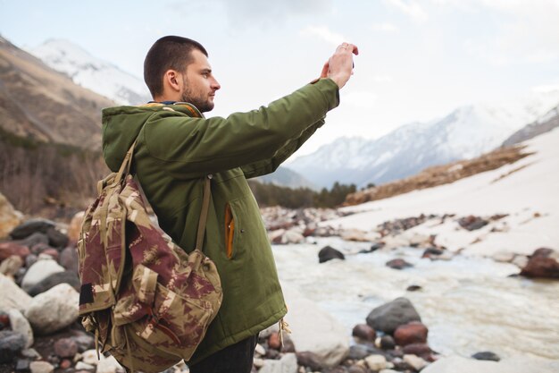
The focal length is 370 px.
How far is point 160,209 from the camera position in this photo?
4.78 ft

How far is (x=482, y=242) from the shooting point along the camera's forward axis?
31.2 feet

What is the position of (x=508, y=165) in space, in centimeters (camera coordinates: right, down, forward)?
(1703, -159, 2756)

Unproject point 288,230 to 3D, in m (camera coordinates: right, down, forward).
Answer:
(0.40, 1.89, 16.00)

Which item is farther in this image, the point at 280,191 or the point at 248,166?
the point at 280,191

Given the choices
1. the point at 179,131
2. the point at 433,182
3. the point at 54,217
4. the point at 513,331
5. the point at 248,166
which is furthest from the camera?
the point at 433,182

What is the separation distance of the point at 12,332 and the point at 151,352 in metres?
2.92

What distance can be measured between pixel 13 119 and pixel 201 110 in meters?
86.2

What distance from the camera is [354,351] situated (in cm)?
410

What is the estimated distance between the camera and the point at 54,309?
3.84 m

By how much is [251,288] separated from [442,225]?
43.1 feet

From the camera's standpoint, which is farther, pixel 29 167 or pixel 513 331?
pixel 29 167

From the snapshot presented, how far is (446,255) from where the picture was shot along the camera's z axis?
943 centimetres

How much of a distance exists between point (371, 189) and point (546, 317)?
32.6m

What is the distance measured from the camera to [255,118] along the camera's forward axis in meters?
1.27

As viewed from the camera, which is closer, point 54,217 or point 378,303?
point 378,303

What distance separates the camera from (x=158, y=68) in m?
1.58

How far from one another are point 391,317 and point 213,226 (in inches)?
164

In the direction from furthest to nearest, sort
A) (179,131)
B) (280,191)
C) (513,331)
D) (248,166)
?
(280,191) → (513,331) → (248,166) → (179,131)

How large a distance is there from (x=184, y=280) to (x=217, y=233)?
0.24 m

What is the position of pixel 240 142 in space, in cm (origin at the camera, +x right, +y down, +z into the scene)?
(-13, -15, 126)

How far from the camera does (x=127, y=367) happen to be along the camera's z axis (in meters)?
1.32

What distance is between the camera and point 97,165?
3400 cm
